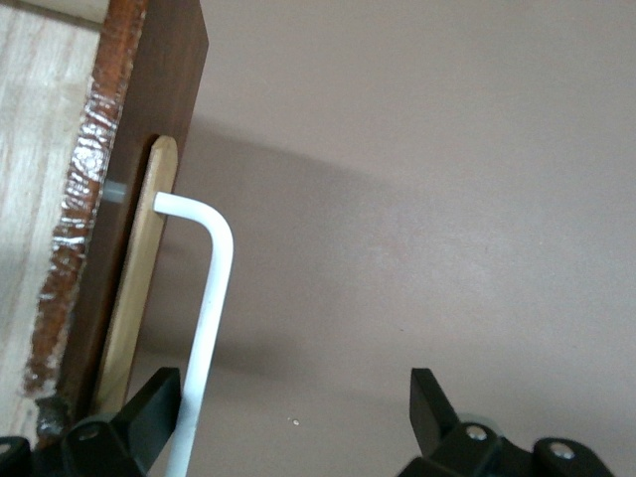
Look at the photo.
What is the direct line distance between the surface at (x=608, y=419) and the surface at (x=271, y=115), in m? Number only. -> 0.366
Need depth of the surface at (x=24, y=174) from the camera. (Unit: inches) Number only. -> 6.6
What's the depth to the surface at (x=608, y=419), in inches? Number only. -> 12.3
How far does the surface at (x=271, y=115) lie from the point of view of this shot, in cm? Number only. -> 30.0
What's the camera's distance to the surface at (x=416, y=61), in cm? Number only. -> 31.3
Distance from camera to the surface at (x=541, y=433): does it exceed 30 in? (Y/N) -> N.
